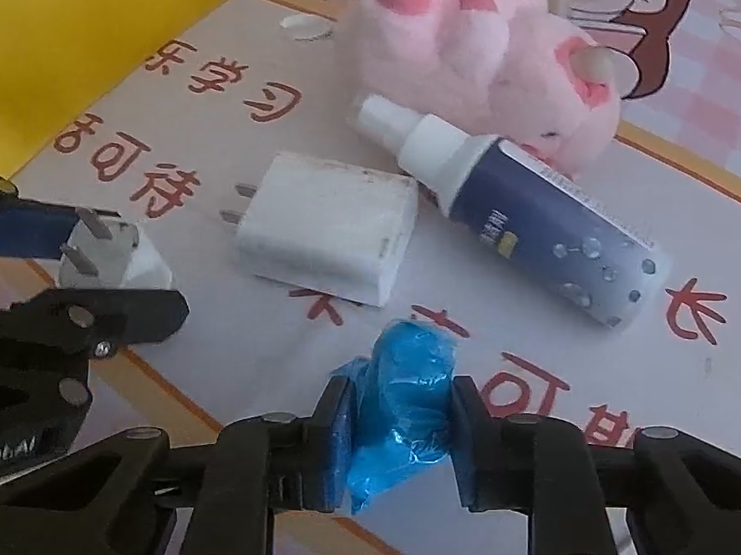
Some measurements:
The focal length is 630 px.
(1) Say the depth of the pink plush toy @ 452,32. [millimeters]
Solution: 197mm
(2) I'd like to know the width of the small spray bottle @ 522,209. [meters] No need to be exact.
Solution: 0.03m
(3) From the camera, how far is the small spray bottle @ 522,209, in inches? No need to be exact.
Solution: 7in
